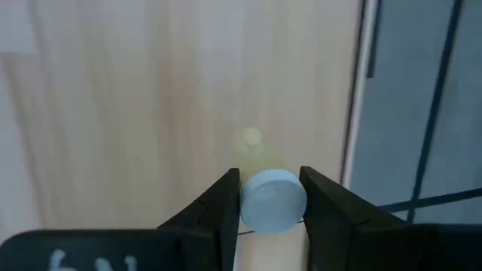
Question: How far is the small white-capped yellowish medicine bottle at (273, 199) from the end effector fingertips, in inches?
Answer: 0.7 in

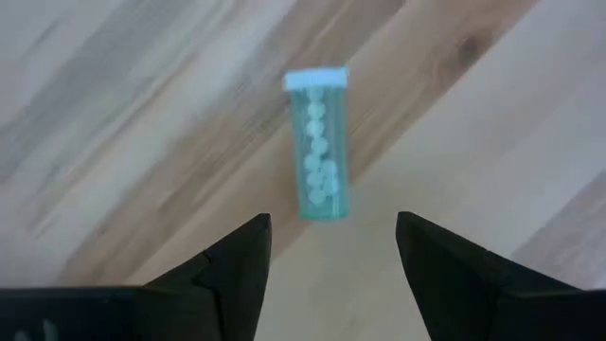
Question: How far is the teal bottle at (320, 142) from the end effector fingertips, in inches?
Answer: 1.5 in

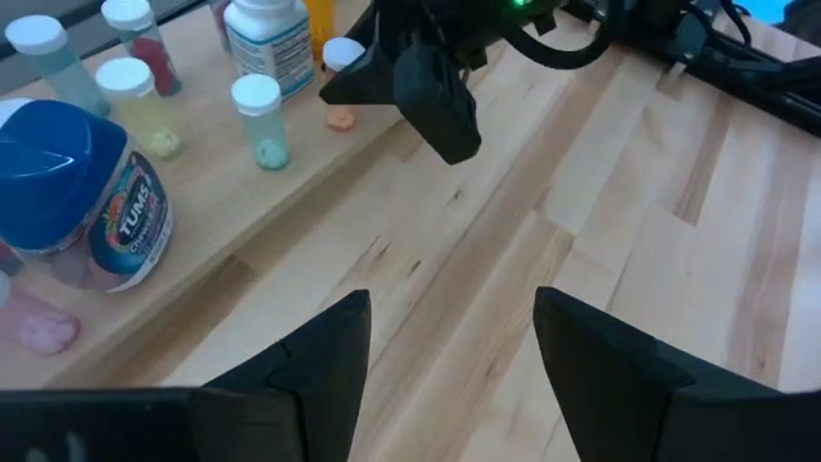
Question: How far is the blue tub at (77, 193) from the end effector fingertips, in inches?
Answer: 6.6 in

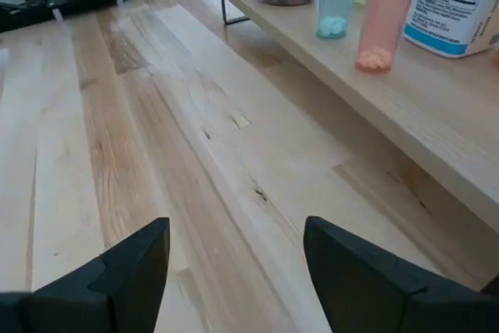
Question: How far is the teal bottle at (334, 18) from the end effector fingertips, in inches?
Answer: 8.1 in

